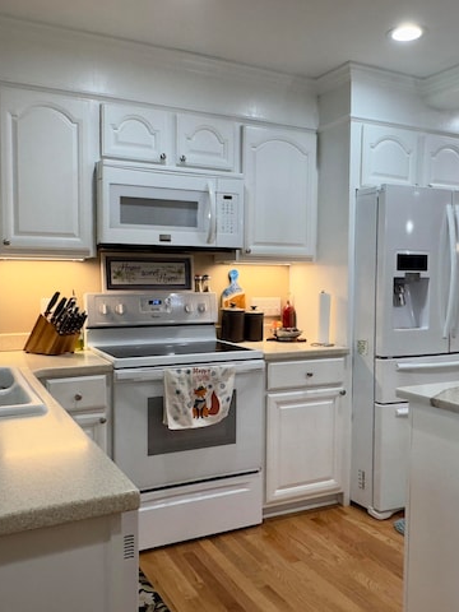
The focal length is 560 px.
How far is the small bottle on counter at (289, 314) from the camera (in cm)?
336.9
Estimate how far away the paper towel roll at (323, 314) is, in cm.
306.2
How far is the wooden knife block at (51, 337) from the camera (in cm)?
260.5
